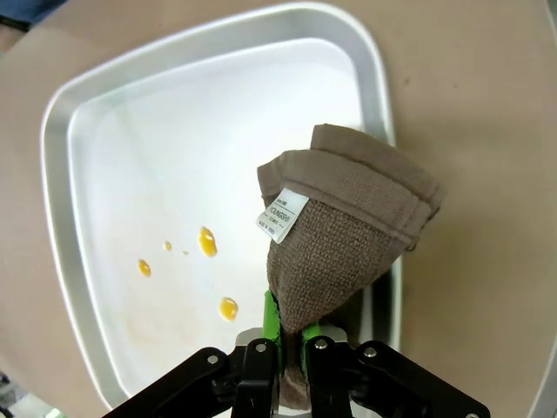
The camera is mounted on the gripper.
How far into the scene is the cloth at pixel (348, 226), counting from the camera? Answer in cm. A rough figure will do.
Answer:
11 cm
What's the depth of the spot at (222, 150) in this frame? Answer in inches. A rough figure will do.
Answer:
8 in
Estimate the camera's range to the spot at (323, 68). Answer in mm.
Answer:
183 mm
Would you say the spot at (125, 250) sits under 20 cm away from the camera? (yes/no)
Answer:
No
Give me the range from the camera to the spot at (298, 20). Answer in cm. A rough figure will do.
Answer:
17 cm
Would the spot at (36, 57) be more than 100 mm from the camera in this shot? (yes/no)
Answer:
Yes
